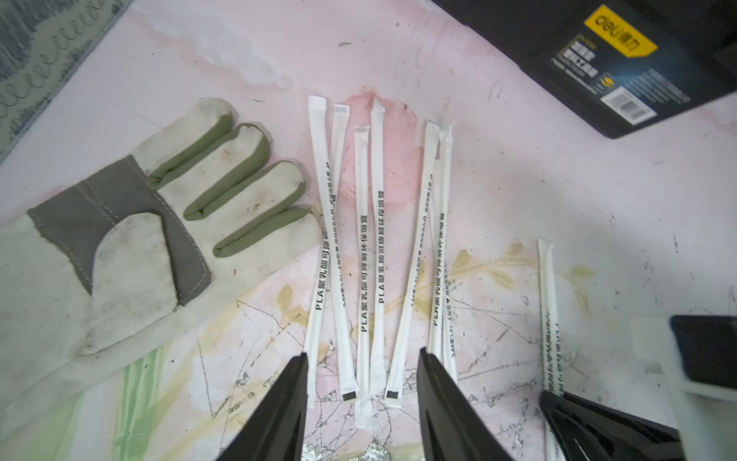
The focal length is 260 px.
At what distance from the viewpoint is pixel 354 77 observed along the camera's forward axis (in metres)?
0.253

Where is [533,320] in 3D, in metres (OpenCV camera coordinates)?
(0.158, 0.083, 0.241)

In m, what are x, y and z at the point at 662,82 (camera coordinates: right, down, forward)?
(0.251, -0.113, 0.216)

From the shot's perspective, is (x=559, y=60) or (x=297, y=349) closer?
(x=297, y=349)

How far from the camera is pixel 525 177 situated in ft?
0.863

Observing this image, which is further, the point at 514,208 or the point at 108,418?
the point at 514,208

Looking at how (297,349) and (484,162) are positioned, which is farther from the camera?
(484,162)

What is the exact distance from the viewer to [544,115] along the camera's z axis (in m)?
0.279

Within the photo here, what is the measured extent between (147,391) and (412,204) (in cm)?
24.9

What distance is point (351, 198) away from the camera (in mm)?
233

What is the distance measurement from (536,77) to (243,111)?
300 mm

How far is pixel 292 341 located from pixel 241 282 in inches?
2.37

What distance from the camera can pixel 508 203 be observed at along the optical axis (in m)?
0.256

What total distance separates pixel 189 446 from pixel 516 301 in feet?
0.942

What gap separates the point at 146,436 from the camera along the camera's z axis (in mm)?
185

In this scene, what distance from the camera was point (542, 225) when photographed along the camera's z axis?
258 mm

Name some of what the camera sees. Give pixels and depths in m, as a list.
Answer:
- tabletop (559, 199): 0.265 m

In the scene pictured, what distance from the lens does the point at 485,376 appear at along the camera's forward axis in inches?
8.91
